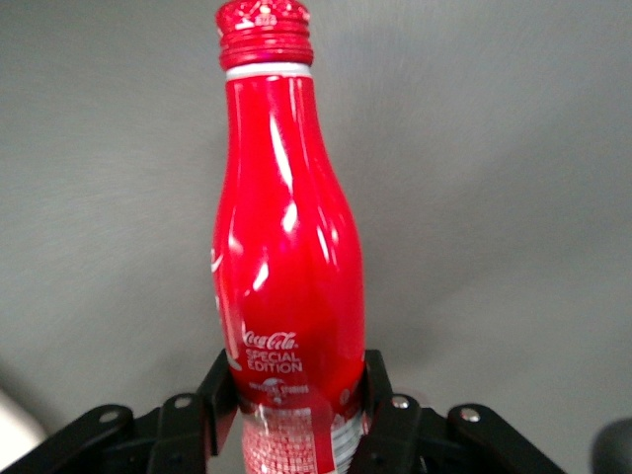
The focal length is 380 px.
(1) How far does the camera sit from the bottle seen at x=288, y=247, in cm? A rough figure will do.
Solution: approx. 11 centimeters
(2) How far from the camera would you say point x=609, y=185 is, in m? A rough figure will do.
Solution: approx. 0.21 meters
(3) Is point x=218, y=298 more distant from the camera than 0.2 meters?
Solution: no
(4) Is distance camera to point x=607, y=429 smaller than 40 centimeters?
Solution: yes
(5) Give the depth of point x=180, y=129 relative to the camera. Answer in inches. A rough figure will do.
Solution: approx. 7 inches
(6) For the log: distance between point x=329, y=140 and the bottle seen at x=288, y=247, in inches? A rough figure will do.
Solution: approx. 4 inches
